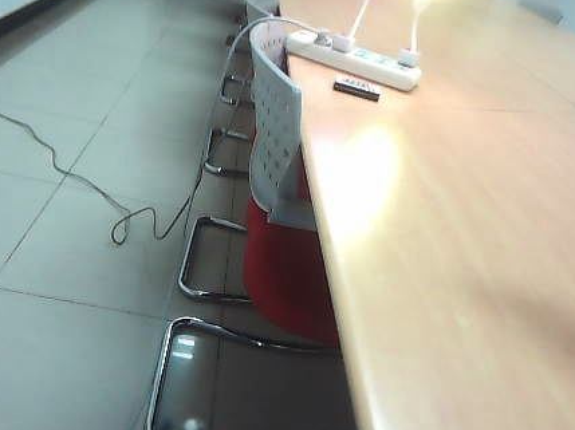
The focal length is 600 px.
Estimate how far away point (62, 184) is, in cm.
212.4
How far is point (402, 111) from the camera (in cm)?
106.5
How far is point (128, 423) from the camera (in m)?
1.289
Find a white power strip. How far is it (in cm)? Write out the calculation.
Position in the image: (370, 64)
Endpoints: (289, 38), (417, 81)
Apparent size = √((417 − 289)² + (81 − 38)²) = 135 px
Actual size ≈ 27.4 cm
Distance from the camera = focal length × actual size ÷ apparent size = 600 × 27.4 ÷ 135 = 121.8 cm
